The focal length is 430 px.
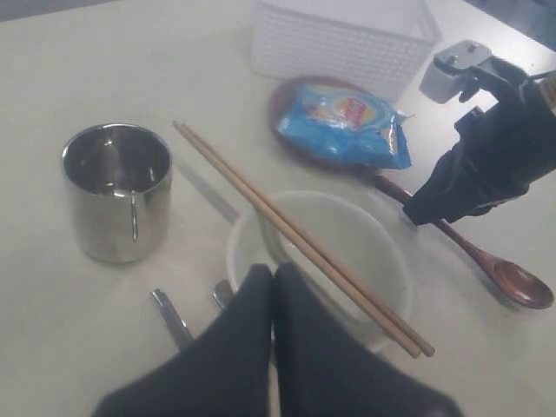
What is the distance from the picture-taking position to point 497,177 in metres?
0.310

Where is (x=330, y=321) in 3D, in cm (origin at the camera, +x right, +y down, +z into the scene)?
(1.0, 2.5, 8.2)

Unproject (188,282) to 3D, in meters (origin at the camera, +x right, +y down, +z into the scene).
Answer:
(-0.070, 0.074, 0.341)

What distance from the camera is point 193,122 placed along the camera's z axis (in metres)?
0.477

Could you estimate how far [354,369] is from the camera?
6.4 cm

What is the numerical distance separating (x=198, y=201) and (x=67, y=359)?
165 mm

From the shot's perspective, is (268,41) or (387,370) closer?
(387,370)

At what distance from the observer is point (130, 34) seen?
57.4cm

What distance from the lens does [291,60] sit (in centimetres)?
53.9

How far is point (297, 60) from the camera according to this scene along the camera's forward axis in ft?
1.764

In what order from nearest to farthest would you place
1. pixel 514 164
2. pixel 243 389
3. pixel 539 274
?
pixel 243 389
pixel 514 164
pixel 539 274

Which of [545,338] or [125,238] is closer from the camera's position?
[125,238]

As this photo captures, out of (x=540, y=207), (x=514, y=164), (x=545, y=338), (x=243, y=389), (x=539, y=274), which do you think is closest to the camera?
(x=243, y=389)

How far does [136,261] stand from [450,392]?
260 mm

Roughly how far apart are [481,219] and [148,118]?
1.230 ft

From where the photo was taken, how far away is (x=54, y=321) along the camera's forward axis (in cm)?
30.0

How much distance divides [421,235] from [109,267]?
0.290m

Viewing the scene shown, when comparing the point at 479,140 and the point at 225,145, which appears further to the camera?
the point at 225,145

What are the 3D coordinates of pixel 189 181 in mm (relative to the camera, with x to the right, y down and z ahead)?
(-84, -8, 416)

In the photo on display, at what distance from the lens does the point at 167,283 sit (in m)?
0.336

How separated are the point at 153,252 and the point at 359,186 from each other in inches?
8.84

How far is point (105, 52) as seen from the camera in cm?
53.4

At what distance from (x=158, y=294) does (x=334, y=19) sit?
35.1 centimetres
